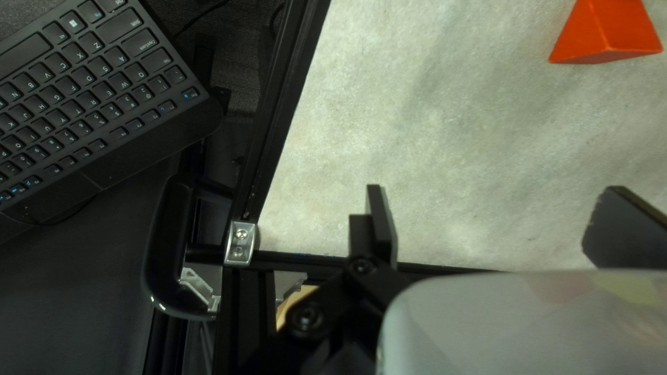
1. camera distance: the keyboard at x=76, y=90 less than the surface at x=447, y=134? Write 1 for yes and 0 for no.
0
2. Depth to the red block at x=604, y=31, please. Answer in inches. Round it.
It's 8 in away.
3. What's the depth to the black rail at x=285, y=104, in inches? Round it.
That's 9 in.
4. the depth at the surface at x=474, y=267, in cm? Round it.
It's roughly 39 cm from the lens.
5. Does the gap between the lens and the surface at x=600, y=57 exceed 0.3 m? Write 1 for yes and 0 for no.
0
